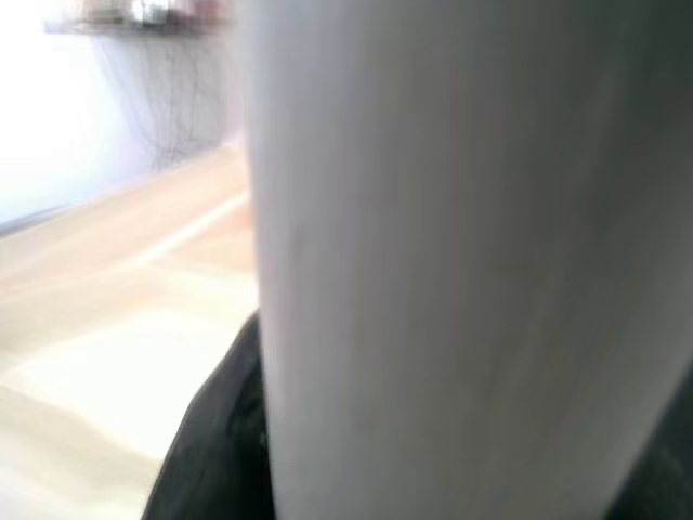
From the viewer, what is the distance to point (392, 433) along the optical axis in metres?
0.061

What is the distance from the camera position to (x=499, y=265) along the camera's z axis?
5.0 centimetres

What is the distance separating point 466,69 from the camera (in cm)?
4.3

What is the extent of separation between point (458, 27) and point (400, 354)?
0.037 meters

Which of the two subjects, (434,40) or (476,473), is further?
(476,473)

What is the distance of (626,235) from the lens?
48mm

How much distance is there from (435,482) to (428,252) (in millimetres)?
36

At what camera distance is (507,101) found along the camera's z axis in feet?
0.142

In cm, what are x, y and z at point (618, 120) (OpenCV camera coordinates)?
(2.7, -1.3, 4.3)

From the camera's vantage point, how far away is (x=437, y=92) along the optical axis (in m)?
0.045

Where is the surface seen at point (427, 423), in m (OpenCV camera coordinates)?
(0.011, 0.023, 0.059)

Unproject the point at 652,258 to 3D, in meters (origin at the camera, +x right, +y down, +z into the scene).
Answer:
(0.035, 0.000, 0.050)

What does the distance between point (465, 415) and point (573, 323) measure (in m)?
0.018

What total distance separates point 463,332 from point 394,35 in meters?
0.034

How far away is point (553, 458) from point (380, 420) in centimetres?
2.6

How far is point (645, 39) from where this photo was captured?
0.127ft

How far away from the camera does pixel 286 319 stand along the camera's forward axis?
0.203 ft

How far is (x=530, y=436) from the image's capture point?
0.198ft
